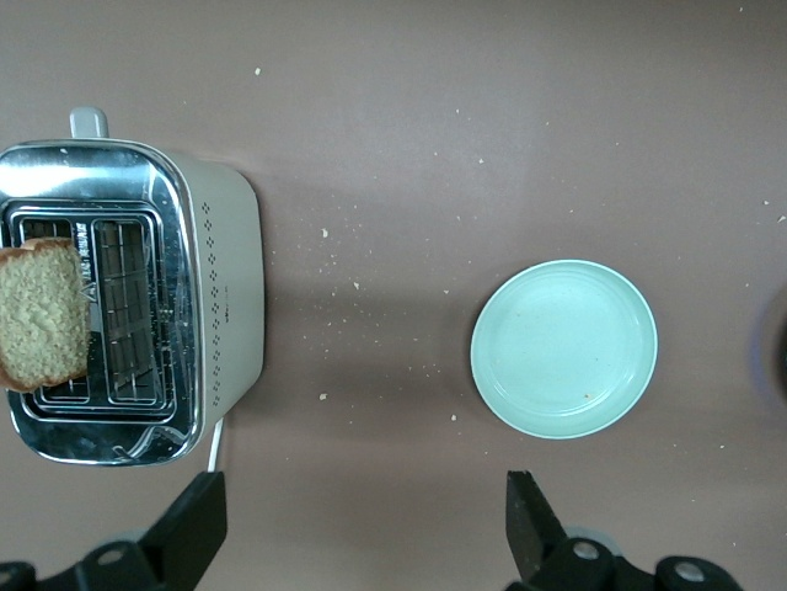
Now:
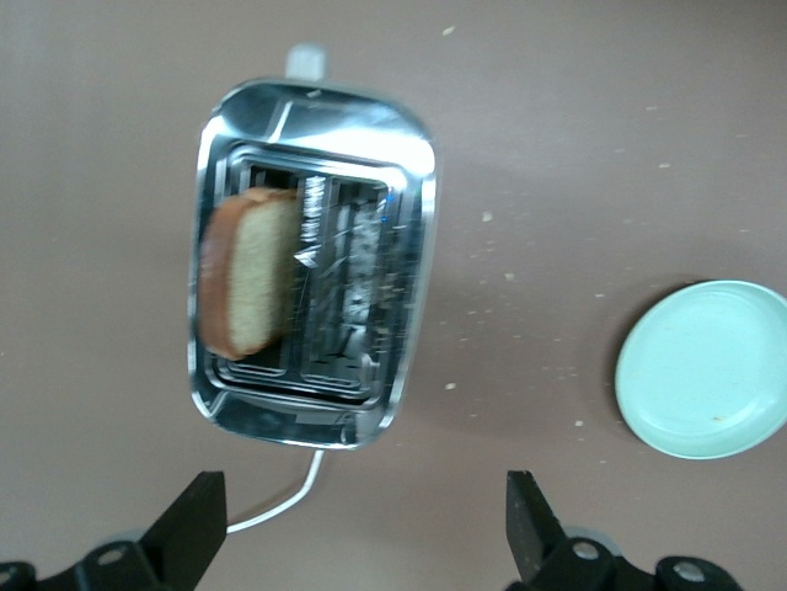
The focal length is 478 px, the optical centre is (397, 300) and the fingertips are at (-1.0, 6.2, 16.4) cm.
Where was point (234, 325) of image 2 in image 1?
[16, 361]
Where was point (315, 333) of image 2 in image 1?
[114, 359]
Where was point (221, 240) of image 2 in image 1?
out of view
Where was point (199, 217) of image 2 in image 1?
out of view
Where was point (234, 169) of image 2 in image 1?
[12, 224]
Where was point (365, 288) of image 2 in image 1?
[149, 314]
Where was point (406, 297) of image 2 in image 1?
[178, 317]
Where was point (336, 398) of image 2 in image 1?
[140, 416]
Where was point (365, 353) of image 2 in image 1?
[159, 372]
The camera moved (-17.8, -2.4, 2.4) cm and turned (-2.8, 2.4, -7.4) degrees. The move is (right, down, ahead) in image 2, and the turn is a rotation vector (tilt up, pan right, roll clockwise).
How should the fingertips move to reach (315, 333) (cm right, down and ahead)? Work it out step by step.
In image 1: (114, 359)
Lens distortion: small
Corrected for the turn = (114, 359) rotated by (2.8, -2.4, 7.4) degrees = (83, 298)
Parallax in x = 83 − 315 = -232 px
Pixels from centre = 83 − 397 = -314 px
Depth = (focal length × move right − pixels from centre × move ahead) / parallax = (478 × (-17.8) − (-314) × 2.4) / (-232) = (-8508.4 − (-753.6)) / (-232) = -7754.8 / (-232) = 33.4 cm
Right of the camera = (x − centre x) × depth / focal length = (315 − 397) × 33.4 / 478 = -5.7 cm
Down from the camera = (y − centre y) × depth / focal length = (333 − 300) × 33.4 / 478 = 2.3 cm
From the fingertips = (right, down, depth) − fingertips = (-5.7, 2.3, 33.4) − (-1.0, 6.2, 16.4) = (-4.7, -3.9, 17.0) cm
If I closed now, would that point be between the fingertips? no
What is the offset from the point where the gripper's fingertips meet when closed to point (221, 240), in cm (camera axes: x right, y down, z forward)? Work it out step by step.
In image 1: out of view, so can't triangulate
Depth by eye ≈ 26.5 cm
Right of the camera = (x − centre x) × depth / focal length = (221 − 397) × 26.5 / 478 = -9.8 cm
Down from the camera = (y − centre y) × depth / focal length = (240 − 300) × 26.5 / 478 = -3.3 cm
From the fingertips = (right, down, depth) − fingertips = (-9.8, -3.3, 26.5) − (-1.0, 6.2, 16.4) = (-8.8, -9.5, 10.1) cm
If I closed now, would that point be between the fingertips? no
